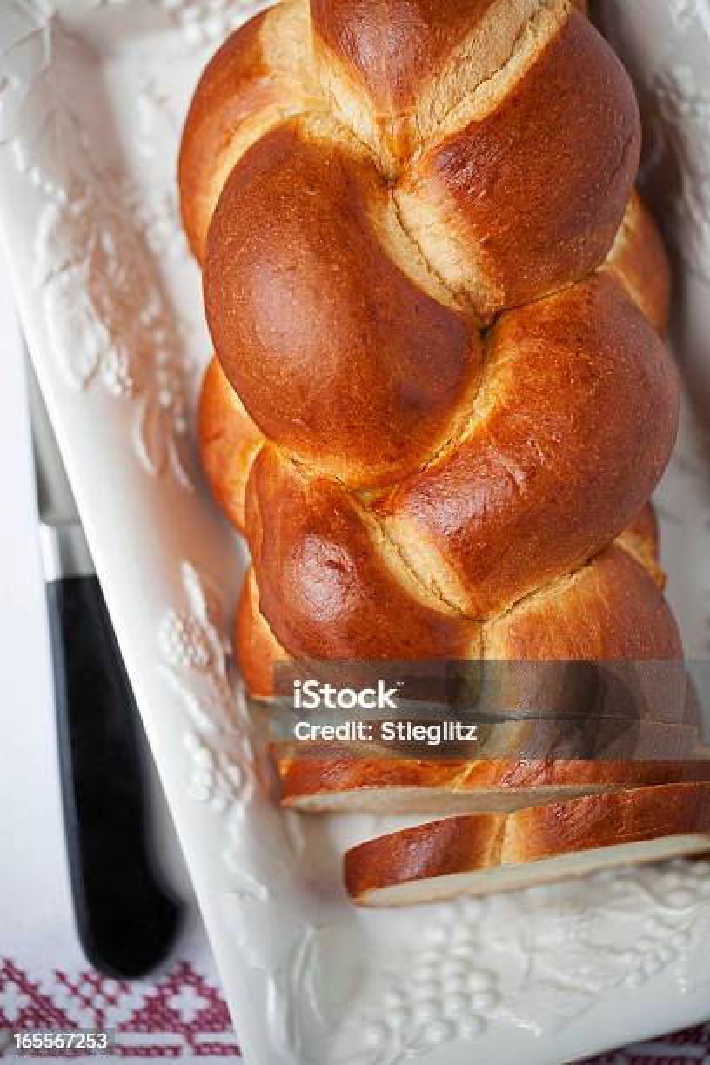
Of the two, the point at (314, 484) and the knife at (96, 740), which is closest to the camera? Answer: point at (314, 484)
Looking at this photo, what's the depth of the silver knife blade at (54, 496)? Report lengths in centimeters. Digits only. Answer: 45.9
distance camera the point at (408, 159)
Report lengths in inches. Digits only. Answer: 15.3
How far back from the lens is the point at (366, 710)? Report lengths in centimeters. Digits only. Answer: 41.1
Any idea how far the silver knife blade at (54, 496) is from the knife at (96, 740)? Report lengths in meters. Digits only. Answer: 0.073
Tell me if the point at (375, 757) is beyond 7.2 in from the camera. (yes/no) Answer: yes
